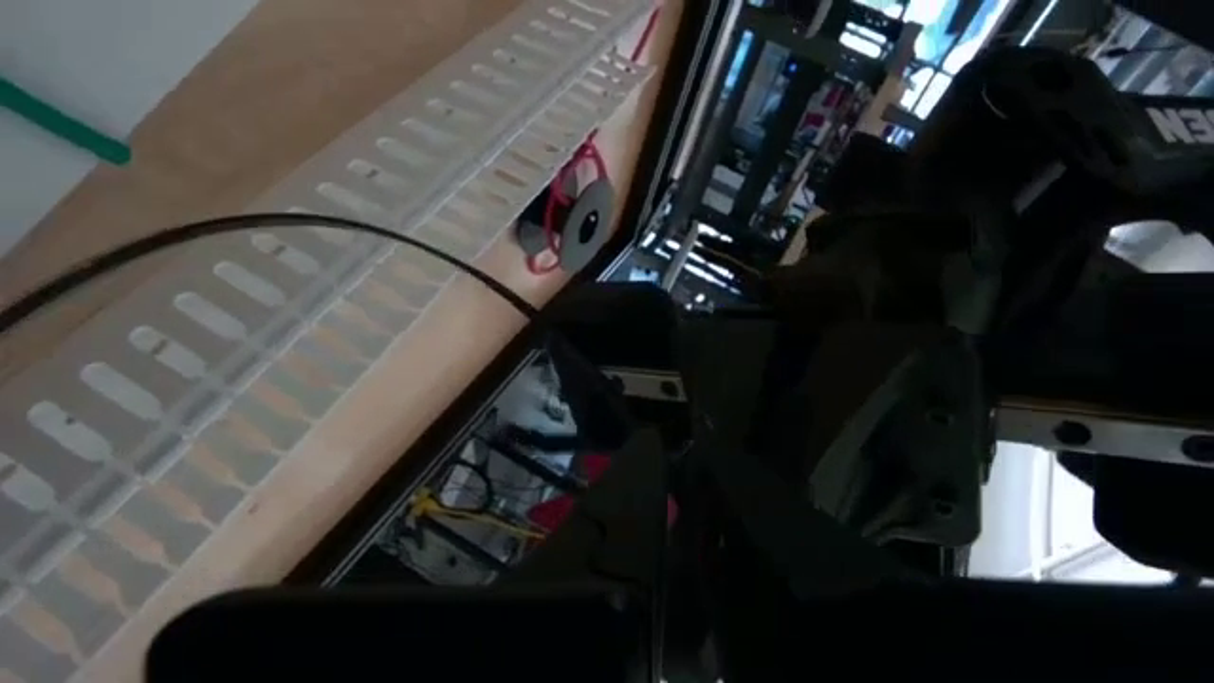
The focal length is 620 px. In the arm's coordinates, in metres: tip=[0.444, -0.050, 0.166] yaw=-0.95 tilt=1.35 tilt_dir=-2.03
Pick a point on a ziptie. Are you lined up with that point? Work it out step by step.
Ziptie: pixel (285, 222)
Where the gripper would land if lowered vertically: (3, 122)
Gap right in the image ~ 0.015 m
Gap up in the image ~ -0.077 m
Image right, in the arm's axes = (cos(yaw), sin(yaw)) = (cos(-0.95), sin(-0.95)) = (0.582, -0.813)
Image up, in the arm's axes = (-sin(yaw), cos(yaw)) = (0.813, 0.582)
Move = gap right * image right + gap up * image up = 0.015 * (0.582, -0.813) + (-0.077) * (0.813, 0.582) = (-0.054, -0.057) m
Goal = tip + move = (0.444, -0.050) + (-0.054, -0.057) = (0.390, -0.107) m
Length of the move = sqrt((-0.054)**2 + (-0.057)**2) = 0.079 m
Lined up (within 0.02 m)? 0.079 >= 0.02, so no
